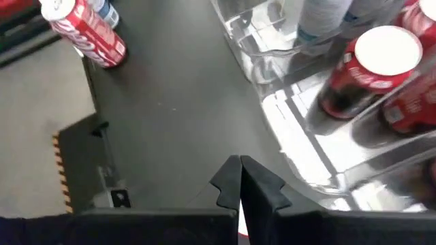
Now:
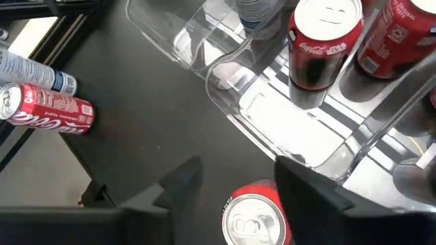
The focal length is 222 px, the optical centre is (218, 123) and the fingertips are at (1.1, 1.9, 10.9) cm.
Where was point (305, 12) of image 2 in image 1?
[368, 42]
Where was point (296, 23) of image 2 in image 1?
[355, 49]
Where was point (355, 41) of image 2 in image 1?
[397, 85]
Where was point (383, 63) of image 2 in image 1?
[408, 117]
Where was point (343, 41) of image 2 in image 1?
[391, 79]
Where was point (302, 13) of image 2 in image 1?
[365, 42]
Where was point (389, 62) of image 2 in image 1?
[413, 117]
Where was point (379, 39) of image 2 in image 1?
[415, 94]
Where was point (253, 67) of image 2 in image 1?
[287, 75]
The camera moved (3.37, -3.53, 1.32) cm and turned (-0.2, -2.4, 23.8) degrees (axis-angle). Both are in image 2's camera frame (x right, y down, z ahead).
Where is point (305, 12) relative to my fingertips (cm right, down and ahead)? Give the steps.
Match in image 1: (368, 42)
Lens distortion: small
Corrected for the turn = (368, 42) rotated by (0.2, 2.4, -23.8) degrees = (334, -18)
Shift in y = -18 - 12 = -30 px
Pixels from centre = -18 - 123 = -141 px
Depth = (focal length × move down - pixels from centre × move ahead) / shift = (222 × (-3.53) - (-141) × 1.32) / (-30) = (-783.66 - (-186.12)) / (-30) = -597.54 / (-30) = 19.9 cm
Right of the camera ≈ 7.9 cm
Down from the camera ≈ -10.1 cm
From the fingertips = (right, down, depth) - fingertips = (7.9, -10.1, 19.9) - (1.1, 1.9, 10.9) = (6.8, -12.0, 9.0) cm
Between the fingers? no
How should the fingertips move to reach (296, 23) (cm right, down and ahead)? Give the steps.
Match in image 1: (355, 49)
Lens distortion: small
Corrected for the turn = (355, 49) rotated by (0.2, 2.4, -23.8) degrees = (325, -6)
Shift in x = 325 - 296 = 29 px
Pixels from centre = 325 - 218 = 107 px
Depth = (focal length × move right - pixels from centre × move ahead) / shift = (222 × 3.37 - 107 × 1.32) / 29 = (748.14 - 141.24) / 29 = 606.9 / 29 = 20.9 cm
Right of the camera = (x - centre x) × depth / focal length = (296 - 218) × 20.9 / 222 = 7.3 cm
Down from the camera = (y - centre y) × depth / focal length = (23 - 123) × 20.9 / 222 = -9.4 cm
From the fingertips = (right, down, depth) - fingertips = (7.3, -9.4, 20.9) - (1.1, 1.9, 10.9) = (6.2, -11.3, 10.0) cm
Between the fingers? no
